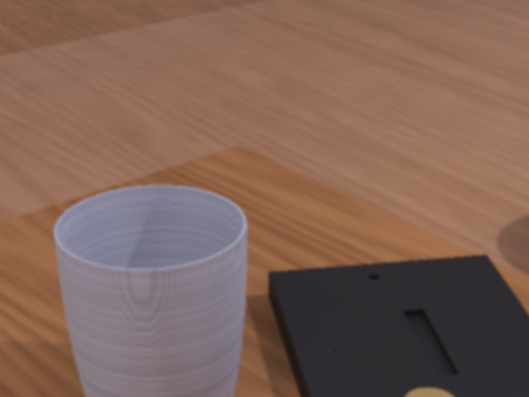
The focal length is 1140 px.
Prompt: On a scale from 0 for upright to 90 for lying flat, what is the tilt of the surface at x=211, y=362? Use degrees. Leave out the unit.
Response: 6

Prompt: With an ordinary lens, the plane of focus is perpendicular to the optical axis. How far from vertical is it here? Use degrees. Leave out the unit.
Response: 25

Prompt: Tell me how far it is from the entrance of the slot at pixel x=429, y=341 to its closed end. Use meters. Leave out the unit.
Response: 0.004

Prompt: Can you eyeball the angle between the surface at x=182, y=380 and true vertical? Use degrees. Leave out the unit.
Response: 6

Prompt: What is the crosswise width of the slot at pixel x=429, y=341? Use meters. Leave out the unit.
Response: 0.011

